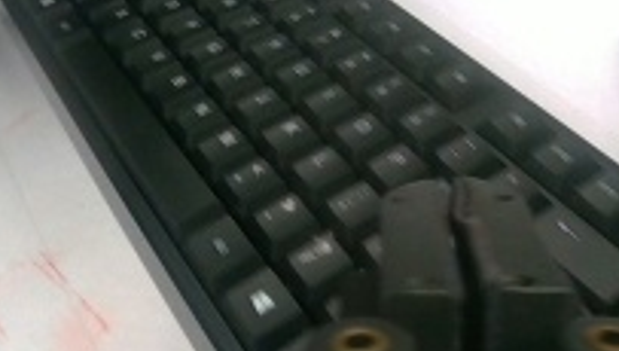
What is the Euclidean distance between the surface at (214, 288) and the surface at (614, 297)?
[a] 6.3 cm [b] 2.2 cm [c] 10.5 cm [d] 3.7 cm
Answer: [c] 10.5 cm
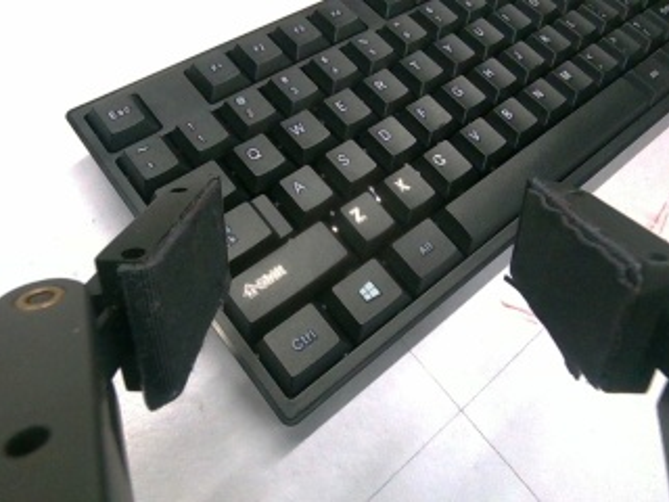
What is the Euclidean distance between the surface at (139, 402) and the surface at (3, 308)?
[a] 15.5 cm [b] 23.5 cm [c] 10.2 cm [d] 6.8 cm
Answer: [d] 6.8 cm
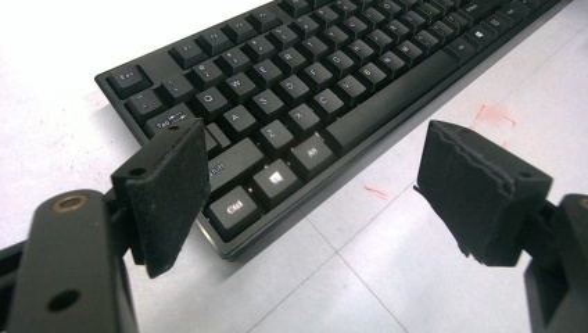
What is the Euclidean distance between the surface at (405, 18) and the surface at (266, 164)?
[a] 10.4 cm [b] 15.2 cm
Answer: [b] 15.2 cm
